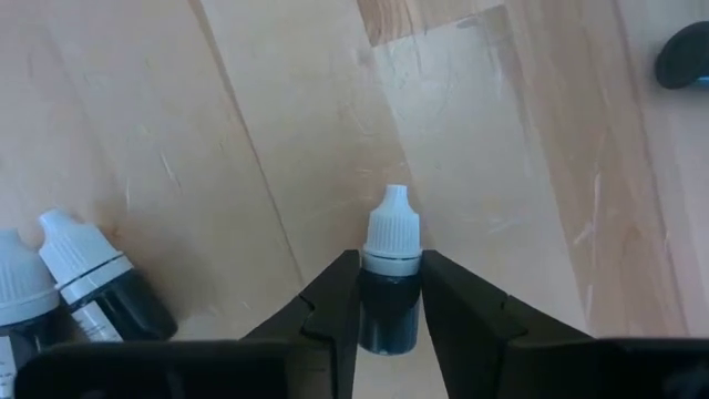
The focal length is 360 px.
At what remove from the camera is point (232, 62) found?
0.107 m

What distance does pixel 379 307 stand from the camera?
0.325 ft

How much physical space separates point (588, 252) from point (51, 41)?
18.0 cm

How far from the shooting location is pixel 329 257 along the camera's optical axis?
11.6 centimetres

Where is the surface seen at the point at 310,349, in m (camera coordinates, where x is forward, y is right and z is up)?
(0.044, -0.005, -0.018)

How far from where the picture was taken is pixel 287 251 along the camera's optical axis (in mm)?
115

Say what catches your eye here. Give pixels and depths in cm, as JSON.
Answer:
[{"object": "white-capped bottle", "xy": [390, 266], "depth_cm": 9.8}]

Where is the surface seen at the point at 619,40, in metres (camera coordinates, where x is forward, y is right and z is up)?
(0.113, 0.084, 0.051)

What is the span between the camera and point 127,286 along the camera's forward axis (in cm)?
10.2

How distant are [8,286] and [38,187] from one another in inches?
1.15

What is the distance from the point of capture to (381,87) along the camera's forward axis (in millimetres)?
111

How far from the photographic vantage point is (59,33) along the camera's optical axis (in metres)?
0.103

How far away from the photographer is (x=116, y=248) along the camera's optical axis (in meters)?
0.112

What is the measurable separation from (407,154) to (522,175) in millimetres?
39
